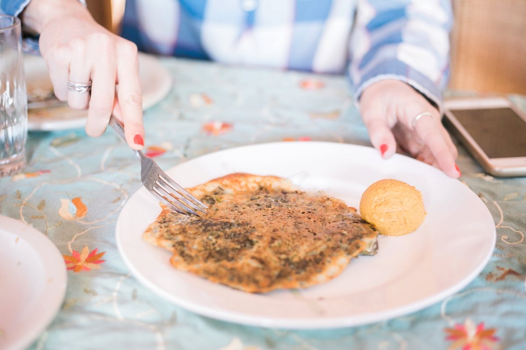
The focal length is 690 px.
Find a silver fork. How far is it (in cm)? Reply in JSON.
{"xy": [163, 182], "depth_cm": 53.4}
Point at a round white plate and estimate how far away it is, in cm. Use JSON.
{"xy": [363, 278], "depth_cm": 47.0}
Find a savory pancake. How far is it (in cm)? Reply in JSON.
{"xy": [263, 234], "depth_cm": 48.9}
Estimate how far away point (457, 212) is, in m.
0.518
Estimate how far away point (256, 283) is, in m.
0.450
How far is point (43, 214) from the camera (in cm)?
55.5
